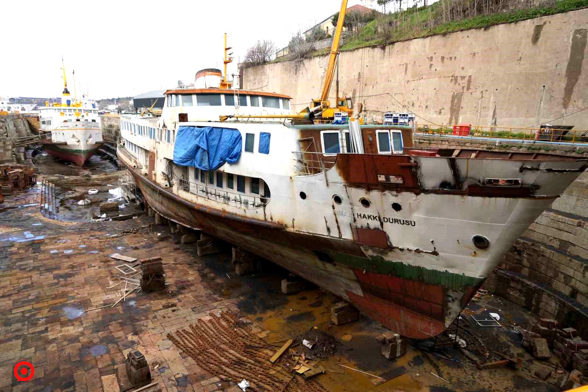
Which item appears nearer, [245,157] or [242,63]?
[245,157]

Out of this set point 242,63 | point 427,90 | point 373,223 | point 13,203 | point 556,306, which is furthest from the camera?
point 242,63

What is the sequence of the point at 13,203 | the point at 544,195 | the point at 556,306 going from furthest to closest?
the point at 13,203
the point at 556,306
the point at 544,195

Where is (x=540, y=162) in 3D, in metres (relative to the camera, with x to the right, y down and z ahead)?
(4.15, -0.56, 5.44)

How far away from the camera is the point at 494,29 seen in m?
19.6

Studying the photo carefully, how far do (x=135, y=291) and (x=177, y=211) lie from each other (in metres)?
4.54

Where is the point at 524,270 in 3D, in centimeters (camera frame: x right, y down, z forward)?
(784, 254, 1098)

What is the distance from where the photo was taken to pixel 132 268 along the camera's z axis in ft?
38.7

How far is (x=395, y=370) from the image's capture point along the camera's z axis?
7426mm

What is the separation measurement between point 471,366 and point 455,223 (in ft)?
13.2

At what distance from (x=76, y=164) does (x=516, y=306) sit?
158ft

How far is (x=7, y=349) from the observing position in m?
7.58

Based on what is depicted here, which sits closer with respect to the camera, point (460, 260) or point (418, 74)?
point (460, 260)

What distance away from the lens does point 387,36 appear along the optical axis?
88.4ft

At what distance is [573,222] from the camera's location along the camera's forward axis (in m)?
9.87

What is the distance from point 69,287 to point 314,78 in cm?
2920

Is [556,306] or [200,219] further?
[200,219]

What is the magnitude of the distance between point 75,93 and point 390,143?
182 feet

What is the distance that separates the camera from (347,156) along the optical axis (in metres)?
7.05

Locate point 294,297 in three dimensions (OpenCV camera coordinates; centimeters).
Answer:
(2, 324, 1032)

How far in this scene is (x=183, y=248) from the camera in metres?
14.2

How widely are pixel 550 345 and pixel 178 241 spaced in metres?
13.9

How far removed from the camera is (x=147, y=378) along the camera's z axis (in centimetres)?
668
